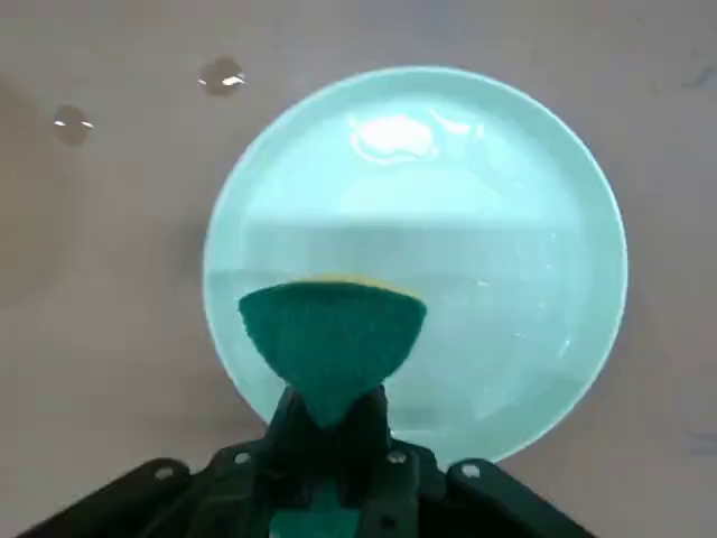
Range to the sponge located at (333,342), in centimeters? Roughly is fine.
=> 13 centimeters
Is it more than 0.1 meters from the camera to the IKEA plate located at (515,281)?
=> yes
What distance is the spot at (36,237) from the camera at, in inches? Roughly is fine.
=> 8 inches
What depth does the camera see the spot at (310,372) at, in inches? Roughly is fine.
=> 5 inches
